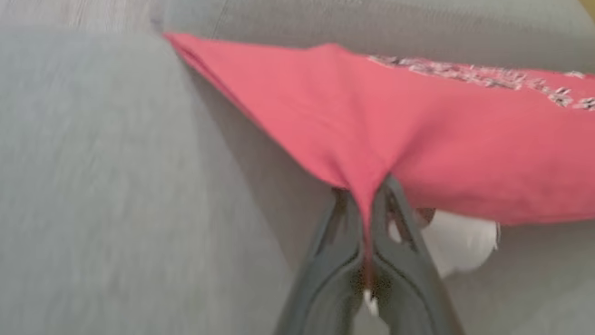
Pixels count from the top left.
Query: Give the 3D distance separating the spot at pixel (105,293) and the spot at pixel (209,251). Measure in centimetres.
Result: 3.3cm
Query: Can you tell how much farther the camera is from the spot at pixel (513,54) than from the spot at pixel (209,251) (centimetres)?
Result: 35.5cm
Query: Which one is farther, camera-wise: the spot at pixel (171,131) or the spot at pixel (127,287)?
Result: the spot at pixel (171,131)
Query: what is distance of the spot at pixel (105,293) to the camera
Measure in centimetres.
Result: 14.7cm
Query: Camera-to-spot at pixel (82,214) range (centimetres)?
Result: 16.4cm
Query: What's the depth of the spot at pixel (257,303) in this frame (centimetres)?
Result: 15.2cm
